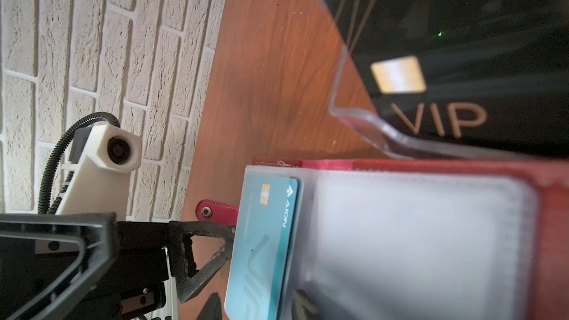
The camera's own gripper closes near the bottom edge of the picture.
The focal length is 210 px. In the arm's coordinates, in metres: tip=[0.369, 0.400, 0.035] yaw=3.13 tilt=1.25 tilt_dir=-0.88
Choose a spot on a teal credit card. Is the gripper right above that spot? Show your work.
Teal credit card: pixel (260, 255)
Going straight down, the gripper lands at: (273, 302)
Gap right in the picture ≈ -0.010 m
Gap up in the picture ≈ 0.019 m
Picture right, in the arm's axes = (cos(yaw), sin(yaw)) = (cos(3.13), sin(3.13)) = (-1.000, 0.012)
Picture up, in the arm's axes = (-sin(yaw), cos(yaw)) = (-0.012, -1.000)
Move = gap right · picture right + gap up · picture up = -0.010 · (-1.000, 0.012) + 0.019 · (-0.012, -1.000) = (0.010, -0.019) m
New position = tip + move = (0.369, 0.400) + (0.010, -0.019) = (0.379, 0.381) m
Length of the move = √(0.010² + (-0.019)²) = 0.021 m
Lined up (within 0.02 m)? 0.021 ≥ 0.02, so no
